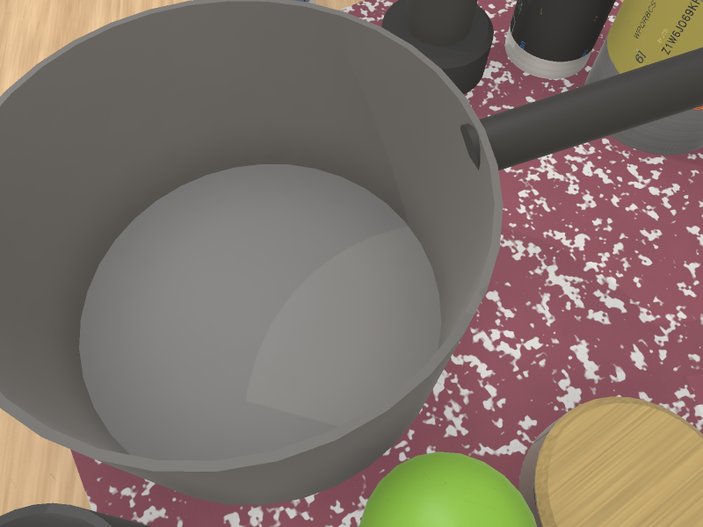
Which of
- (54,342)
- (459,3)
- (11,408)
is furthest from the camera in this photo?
(459,3)

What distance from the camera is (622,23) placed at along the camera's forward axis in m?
0.332

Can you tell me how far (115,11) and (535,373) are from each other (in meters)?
0.376

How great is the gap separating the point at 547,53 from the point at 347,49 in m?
0.173

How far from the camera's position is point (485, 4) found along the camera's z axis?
16.89 inches

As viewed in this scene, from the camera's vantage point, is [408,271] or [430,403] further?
[408,271]

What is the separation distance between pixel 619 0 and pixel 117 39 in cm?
36.3

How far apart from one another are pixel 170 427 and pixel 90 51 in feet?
0.566

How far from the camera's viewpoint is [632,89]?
0.726ft

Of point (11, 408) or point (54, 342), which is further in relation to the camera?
point (54, 342)

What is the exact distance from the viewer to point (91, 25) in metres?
0.418

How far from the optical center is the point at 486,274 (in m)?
0.195

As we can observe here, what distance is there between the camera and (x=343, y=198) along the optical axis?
1.124ft

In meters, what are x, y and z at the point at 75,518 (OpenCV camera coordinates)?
(-0.100, 0.093, 0.213)

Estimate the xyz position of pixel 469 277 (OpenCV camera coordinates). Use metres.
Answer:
(0.047, 0.006, 0.236)

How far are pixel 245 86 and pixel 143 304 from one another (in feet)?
0.411

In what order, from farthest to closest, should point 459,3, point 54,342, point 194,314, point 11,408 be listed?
point 459,3 → point 194,314 → point 54,342 → point 11,408

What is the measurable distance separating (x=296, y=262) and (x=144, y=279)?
8.2 cm

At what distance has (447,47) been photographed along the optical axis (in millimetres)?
358

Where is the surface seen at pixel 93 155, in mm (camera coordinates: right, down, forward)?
(-125, -52, 285)

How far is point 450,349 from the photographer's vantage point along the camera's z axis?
0.182 m

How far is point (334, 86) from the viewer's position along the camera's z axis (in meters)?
0.290

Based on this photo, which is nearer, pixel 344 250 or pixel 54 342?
pixel 54 342
